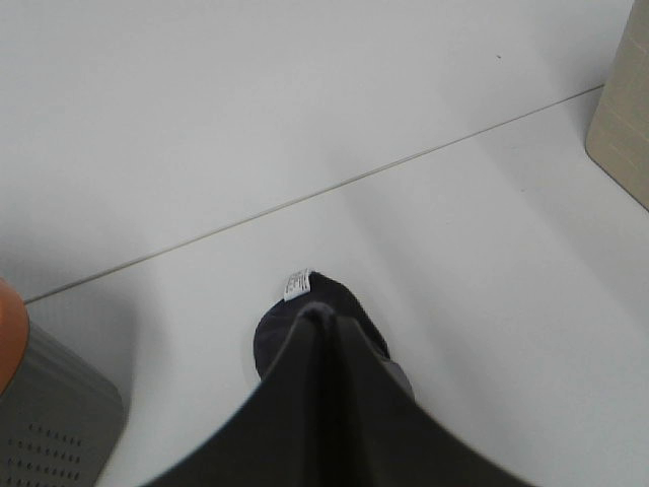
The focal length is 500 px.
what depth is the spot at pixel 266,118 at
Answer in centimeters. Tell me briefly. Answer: Maybe 60.5 centimetres.
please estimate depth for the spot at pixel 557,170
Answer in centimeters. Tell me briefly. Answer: Looks like 51.2 centimetres.
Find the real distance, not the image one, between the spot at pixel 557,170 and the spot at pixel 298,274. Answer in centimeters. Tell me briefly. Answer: The distance is about 28.3 centimetres.
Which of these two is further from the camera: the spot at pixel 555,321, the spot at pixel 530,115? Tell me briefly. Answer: The spot at pixel 530,115 is further away.
